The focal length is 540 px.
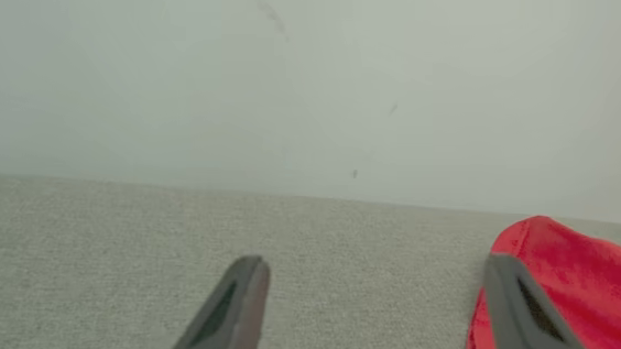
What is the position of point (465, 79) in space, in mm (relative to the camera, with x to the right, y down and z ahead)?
(187, -113, 640)

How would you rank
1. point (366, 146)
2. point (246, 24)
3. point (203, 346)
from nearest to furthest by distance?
point (203, 346) < point (246, 24) < point (366, 146)

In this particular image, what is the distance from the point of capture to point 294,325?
0.25 meters

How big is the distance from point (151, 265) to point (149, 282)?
0.046ft

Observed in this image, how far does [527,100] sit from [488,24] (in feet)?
0.40

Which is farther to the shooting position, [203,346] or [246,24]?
[246,24]

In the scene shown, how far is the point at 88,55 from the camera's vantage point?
1.799ft

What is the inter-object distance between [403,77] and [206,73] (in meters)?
0.22

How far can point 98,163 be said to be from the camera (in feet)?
1.97

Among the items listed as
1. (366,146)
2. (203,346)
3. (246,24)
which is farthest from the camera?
(366,146)

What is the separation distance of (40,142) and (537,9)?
0.56 meters

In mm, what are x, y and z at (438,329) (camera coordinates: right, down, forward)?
(64, 78, 261)

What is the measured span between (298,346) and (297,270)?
0.06m

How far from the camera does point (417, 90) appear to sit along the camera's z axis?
25.03 inches

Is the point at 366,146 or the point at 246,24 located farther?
the point at 366,146

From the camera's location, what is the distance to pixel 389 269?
0.31 m

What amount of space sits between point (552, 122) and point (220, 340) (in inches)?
27.66

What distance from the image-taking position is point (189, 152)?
0.61 m

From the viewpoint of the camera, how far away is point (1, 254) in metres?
0.27

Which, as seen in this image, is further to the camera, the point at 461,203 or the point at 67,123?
the point at 461,203

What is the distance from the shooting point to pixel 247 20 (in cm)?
56.3

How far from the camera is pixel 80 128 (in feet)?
1.90

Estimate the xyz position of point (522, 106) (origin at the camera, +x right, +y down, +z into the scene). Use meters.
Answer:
(0.271, -0.086, 0.672)
